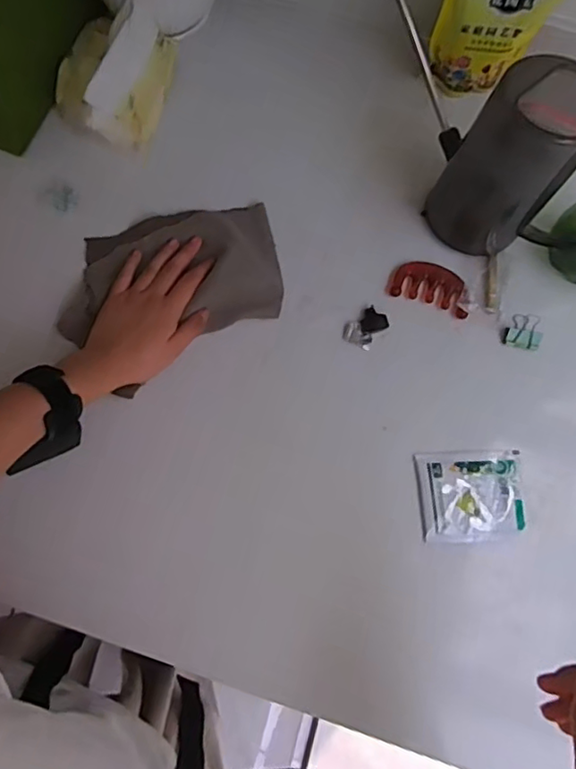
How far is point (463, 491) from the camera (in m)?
0.521
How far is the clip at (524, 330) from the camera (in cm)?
56.4
